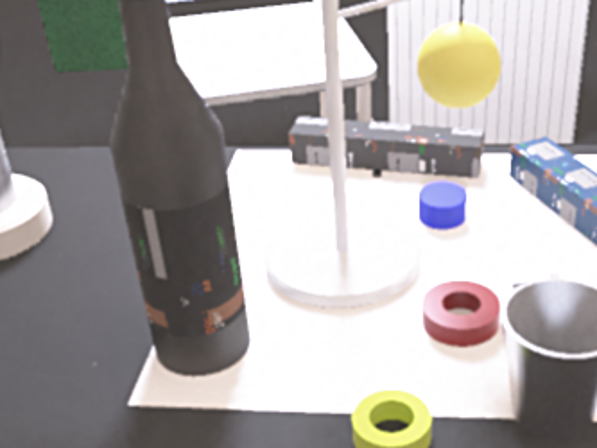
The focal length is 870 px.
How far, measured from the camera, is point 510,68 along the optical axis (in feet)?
7.27

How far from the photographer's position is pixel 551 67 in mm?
2200

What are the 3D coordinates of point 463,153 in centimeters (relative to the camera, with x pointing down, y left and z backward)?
(-7.2, -16.9, -87.9)

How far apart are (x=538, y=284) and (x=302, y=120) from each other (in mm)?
415

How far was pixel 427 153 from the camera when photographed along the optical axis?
2.921 ft

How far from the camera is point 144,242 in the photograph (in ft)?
2.02

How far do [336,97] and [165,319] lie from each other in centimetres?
21.6

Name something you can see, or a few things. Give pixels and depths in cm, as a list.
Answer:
- box (574, 194): 78.6 cm

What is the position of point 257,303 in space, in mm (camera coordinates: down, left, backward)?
(68, 34, -744)

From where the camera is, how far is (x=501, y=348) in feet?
2.20

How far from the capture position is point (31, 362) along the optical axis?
2.310 ft

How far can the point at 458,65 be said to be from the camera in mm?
651

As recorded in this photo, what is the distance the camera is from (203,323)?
0.65 meters
